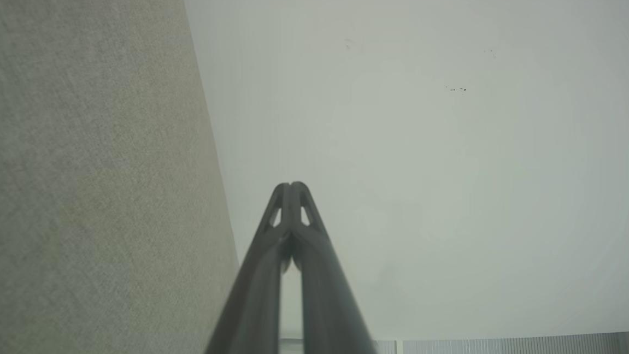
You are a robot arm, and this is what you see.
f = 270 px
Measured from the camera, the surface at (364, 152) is 0.638 meters away.
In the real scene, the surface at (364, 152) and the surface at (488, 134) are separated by 0.278 meters, point to point.
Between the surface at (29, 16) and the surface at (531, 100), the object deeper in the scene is the surface at (531, 100).
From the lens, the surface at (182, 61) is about 0.277 meters away.
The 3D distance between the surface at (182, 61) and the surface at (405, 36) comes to 0.428 meters.
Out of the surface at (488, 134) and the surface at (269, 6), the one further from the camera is the surface at (488, 134).
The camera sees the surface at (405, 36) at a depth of 0.519 meters.
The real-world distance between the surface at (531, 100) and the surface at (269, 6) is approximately 0.579 meters.
